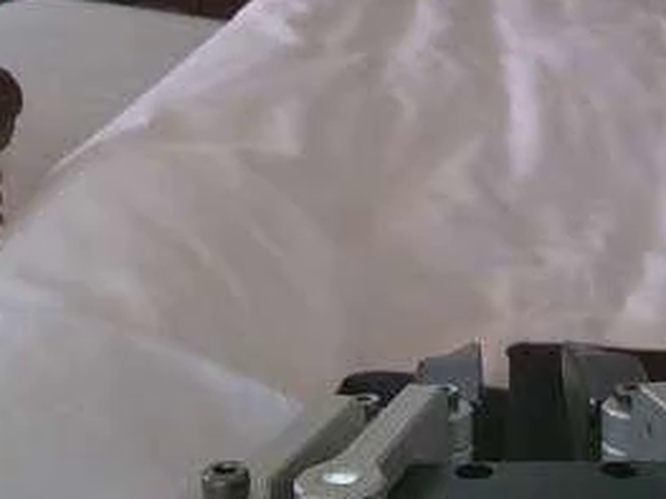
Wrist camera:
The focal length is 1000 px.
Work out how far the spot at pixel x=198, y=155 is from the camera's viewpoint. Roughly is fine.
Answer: About 53 cm
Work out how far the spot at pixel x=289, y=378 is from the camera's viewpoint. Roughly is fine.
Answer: About 38 cm
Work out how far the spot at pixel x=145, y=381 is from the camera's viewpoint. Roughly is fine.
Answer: About 35 cm
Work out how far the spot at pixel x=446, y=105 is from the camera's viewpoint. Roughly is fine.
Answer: About 75 cm
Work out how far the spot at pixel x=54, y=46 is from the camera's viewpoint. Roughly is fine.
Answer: About 140 cm
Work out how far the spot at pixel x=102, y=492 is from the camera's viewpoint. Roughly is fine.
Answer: About 30 cm
